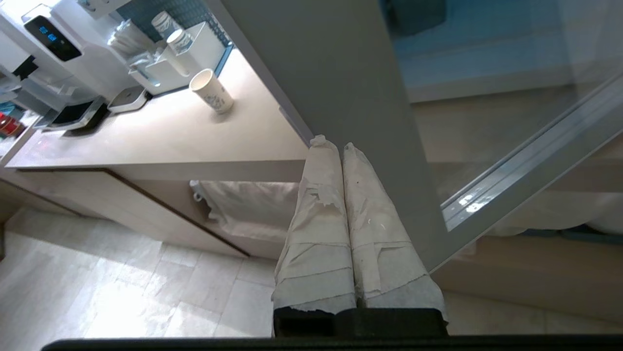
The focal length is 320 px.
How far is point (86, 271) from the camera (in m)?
2.216
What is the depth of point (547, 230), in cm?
74.8
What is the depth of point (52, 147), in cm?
125.9
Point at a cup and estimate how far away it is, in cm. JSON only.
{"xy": [206, 87], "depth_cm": 73.2}
